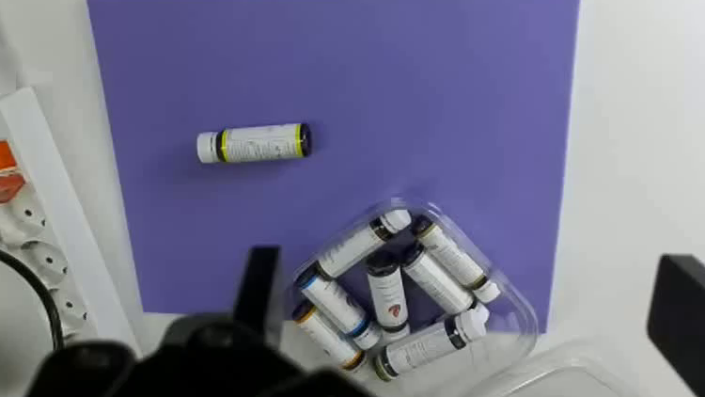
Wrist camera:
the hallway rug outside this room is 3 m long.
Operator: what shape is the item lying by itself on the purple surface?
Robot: a cylinder
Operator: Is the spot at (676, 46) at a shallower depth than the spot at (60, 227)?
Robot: Yes.
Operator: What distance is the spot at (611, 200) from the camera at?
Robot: I'd estimate 48.8 centimetres.
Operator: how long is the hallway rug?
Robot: 3 m
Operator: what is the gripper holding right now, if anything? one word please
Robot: nothing
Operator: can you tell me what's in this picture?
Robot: a small bottle with a white cap lies on a purple sheet, near a clear plastic tray full of similar bottles, with black gripper parts at the edges and a power strip on the left.
